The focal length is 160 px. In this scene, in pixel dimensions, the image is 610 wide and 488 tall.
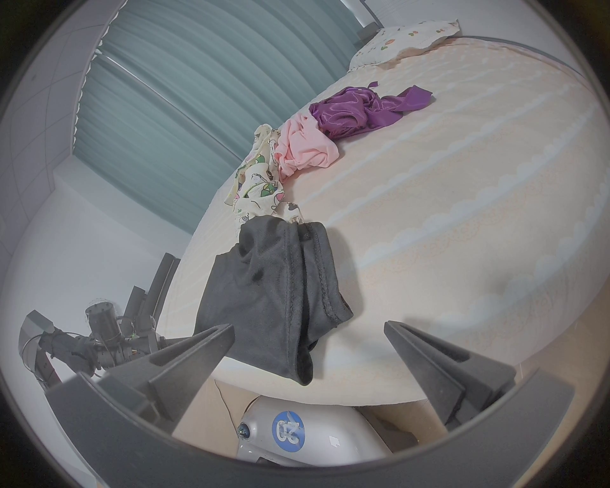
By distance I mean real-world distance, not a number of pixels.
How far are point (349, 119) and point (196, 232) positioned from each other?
1228mm

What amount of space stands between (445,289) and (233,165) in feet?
6.500

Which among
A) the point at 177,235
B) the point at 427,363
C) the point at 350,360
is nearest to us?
the point at 427,363

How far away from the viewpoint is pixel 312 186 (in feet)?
0.934

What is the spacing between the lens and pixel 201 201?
77.34 inches

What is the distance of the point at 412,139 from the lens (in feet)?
0.581

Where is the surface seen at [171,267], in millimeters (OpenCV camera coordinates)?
(-1916, 337, 1955)

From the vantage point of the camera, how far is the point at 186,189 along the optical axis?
1.785 metres

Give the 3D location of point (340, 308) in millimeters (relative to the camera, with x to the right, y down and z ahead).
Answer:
(26, 48, 117)

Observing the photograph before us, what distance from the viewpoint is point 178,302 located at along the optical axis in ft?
1.859

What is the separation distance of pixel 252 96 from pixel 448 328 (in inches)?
70.37

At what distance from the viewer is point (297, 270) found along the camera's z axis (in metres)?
0.139

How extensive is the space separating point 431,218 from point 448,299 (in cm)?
7.0

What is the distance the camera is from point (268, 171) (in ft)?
1.075

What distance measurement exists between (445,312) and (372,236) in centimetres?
9.3

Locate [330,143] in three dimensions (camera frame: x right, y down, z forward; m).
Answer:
(0.044, -0.171, 0.252)

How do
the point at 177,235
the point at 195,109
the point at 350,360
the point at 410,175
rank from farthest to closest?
the point at 177,235 > the point at 195,109 > the point at 410,175 > the point at 350,360

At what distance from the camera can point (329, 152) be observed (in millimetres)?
260

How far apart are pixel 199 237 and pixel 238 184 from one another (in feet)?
2.359

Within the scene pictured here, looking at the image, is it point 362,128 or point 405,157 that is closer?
point 405,157

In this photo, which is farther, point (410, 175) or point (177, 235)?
point (177, 235)

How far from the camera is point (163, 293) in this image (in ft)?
5.633

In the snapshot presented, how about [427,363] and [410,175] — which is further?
[410,175]
